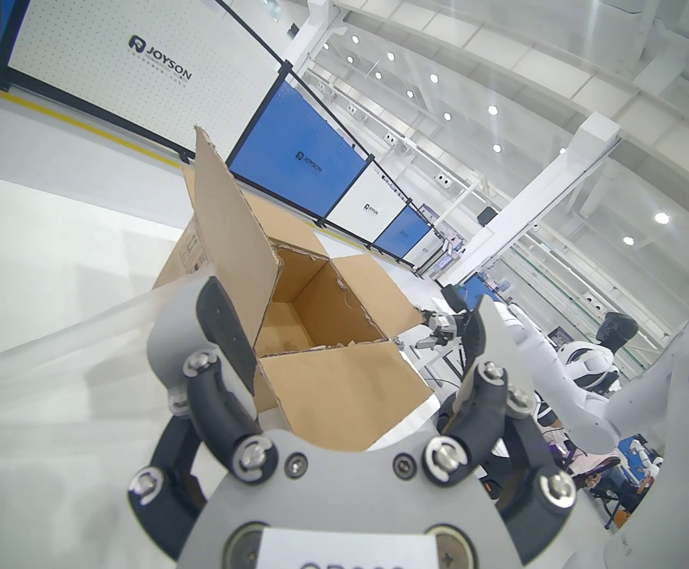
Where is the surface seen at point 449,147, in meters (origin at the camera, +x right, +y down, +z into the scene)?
(2.590, -3.627, 6.679)

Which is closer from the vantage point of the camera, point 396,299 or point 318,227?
point 396,299

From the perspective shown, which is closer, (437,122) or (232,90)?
(232,90)

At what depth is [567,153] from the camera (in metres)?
5.264

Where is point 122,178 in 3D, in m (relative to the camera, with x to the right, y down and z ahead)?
(-1.385, -0.643, 1.476)

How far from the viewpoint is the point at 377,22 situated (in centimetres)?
624.5

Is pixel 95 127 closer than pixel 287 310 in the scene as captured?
No

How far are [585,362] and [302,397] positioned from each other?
6.361 feet

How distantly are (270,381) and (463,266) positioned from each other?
6331 mm

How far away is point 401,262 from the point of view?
228.16 inches

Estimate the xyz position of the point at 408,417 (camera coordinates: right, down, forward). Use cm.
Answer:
(14.6, 33.5, 64.0)

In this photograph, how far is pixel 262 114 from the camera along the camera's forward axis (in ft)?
7.184

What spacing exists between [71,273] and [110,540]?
32.4 cm

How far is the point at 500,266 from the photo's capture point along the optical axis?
675.7 cm

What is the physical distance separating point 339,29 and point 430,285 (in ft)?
23.056

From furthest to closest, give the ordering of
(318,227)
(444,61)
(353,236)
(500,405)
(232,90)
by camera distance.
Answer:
(444,61)
(353,236)
(318,227)
(232,90)
(500,405)

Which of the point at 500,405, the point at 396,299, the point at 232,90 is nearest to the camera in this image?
the point at 500,405

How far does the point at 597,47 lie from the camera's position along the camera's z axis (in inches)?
163.87

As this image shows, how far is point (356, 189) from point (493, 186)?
4.698 m

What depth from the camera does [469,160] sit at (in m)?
6.513

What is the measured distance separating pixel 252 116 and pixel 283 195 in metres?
0.859

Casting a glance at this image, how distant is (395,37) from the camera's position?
624.9cm

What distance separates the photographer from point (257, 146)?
7.794 feet
